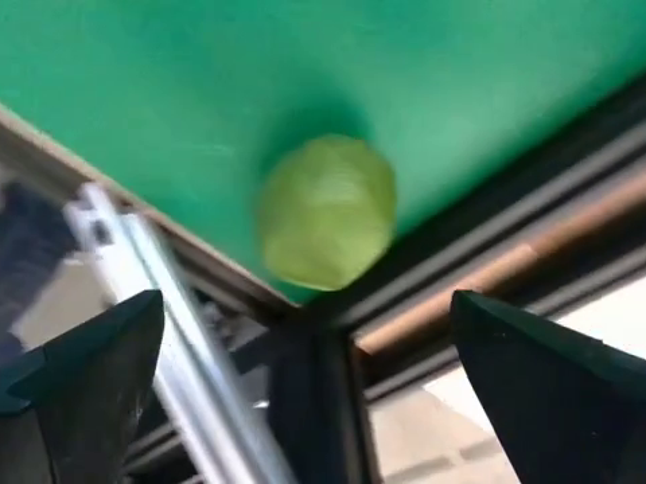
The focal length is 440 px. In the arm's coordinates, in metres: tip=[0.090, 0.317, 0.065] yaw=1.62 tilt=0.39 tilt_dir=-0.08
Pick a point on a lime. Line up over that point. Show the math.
Lime: pixel (327, 209)
Where the gripper would land: (318, 241)
Error right in the picture ≈ 0.002 m
Error up in the picture ≈ 0.010 m
Picture right, in the arm's axes = (cos(yaw), sin(yaw)) = (cos(1.62), sin(1.62)) = (-0.049, 0.999)
Picture up, in the arm's axes = (-sin(yaw), cos(yaw)) = (-0.999, -0.049)
Move = error right × picture right + error up × picture up = 0.002 × (-0.049, 0.999) + 0.010 × (-0.999, -0.049) = (-0.010, 0.002) m
New position = tip + move = (0.090, 0.317) + (-0.010, 0.002) = (0.080, 0.319) m
Length of the move = √((-0.010)² + 0.002²) = 0.010 m
Lined up to begin with (within 0.02 m)? 0.010 < 0.02, so yes
